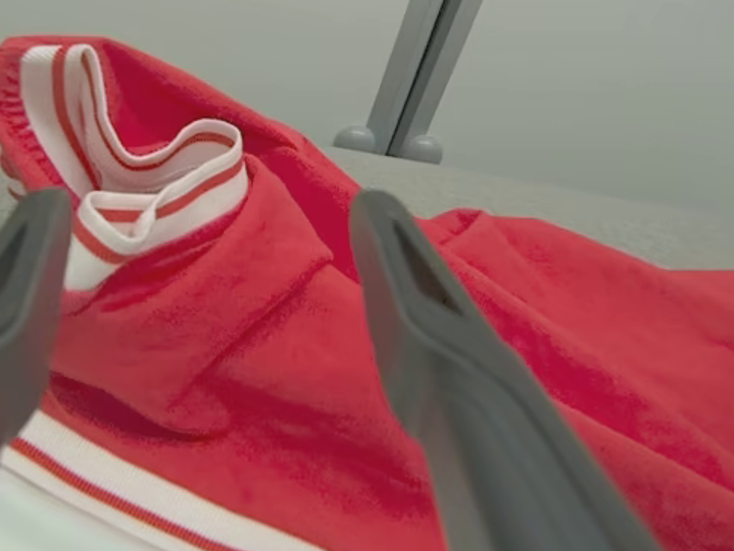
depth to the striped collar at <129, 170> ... 200 millimeters.
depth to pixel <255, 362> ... 206 millimeters.
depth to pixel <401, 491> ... 214 millimeters.
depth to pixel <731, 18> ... 707 millimeters.
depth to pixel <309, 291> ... 222 millimeters.
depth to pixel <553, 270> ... 320 millimeters.
